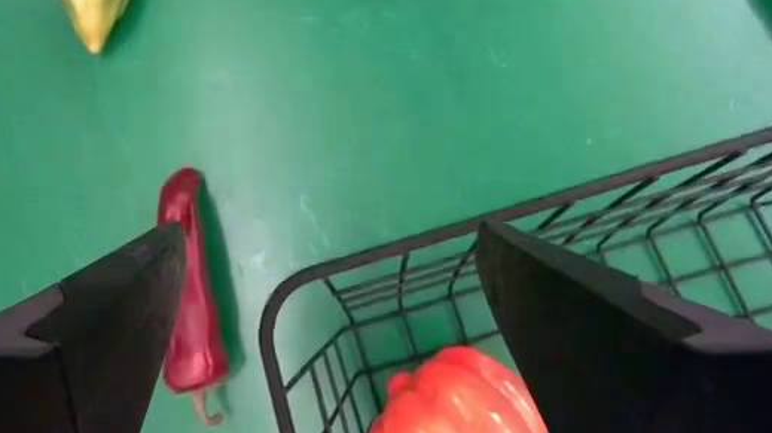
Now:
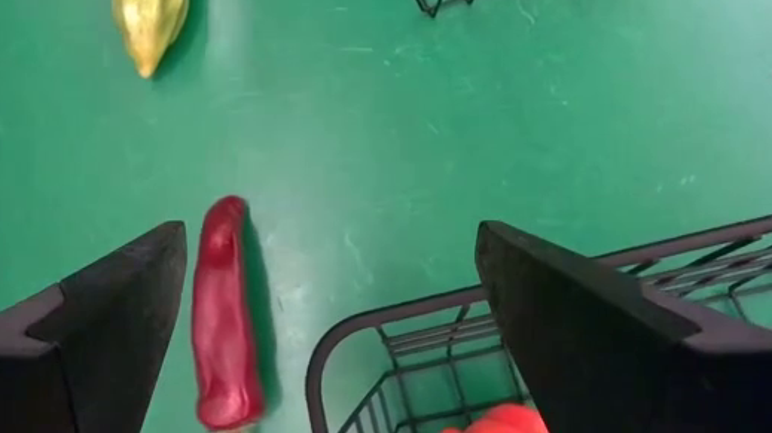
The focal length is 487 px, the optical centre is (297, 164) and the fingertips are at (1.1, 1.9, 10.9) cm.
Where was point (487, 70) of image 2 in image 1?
[430, 35]
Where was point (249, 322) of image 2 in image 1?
[210, 288]
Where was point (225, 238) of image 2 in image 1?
[182, 209]
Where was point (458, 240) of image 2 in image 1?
[409, 198]
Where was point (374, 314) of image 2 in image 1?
[320, 268]
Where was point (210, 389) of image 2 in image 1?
[175, 353]
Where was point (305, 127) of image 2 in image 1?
[257, 96]
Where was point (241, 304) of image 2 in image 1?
[201, 271]
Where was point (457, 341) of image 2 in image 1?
[406, 293]
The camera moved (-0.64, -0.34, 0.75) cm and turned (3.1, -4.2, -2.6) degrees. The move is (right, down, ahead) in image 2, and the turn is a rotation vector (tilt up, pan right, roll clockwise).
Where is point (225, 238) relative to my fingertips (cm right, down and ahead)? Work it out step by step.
Match in image 1: (182, 209)
Lens distortion: small
Without the rotation = (182, 209) rotated by (-3.1, 4.2, 2.6) degrees = (216, 230)
Shift in x = 216 - 225 = -9 px, too small to triangulate
Depth by eye: about 27.1 cm
Right of the camera = (x - centre x) * depth / focal length = (225 - 297) * 27.1 / 487 = -4.0 cm
Down from the camera = (y - centre y) * depth / focal length = (238 - 164) * 27.1 / 487 = 4.1 cm
Offset = (right, down, depth) - fingertips = (-4.0, 4.1, 27.1) - (1.1, 1.9, 10.9) = (-5.1, 2.2, 16.2) cm
Between the fingers? no
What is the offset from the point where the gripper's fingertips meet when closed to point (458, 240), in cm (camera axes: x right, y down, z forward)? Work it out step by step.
Match in image 1: (409, 198)
Lens distortion: small, but the parallax is too slight for a reliable depth
Depth by eye: about 27.7 cm
Right of the camera = (x - centre x) * depth / focal length = (458 - 297) * 27.7 / 487 = 9.2 cm
Down from the camera = (y - centre y) * depth / focal length = (240 - 164) * 27.7 / 487 = 4.3 cm
Offset = (right, down, depth) - fingertips = (9.2, 4.3, 27.7) - (1.1, 1.9, 10.9) = (8.1, 2.4, 16.8) cm
Between the fingers? no
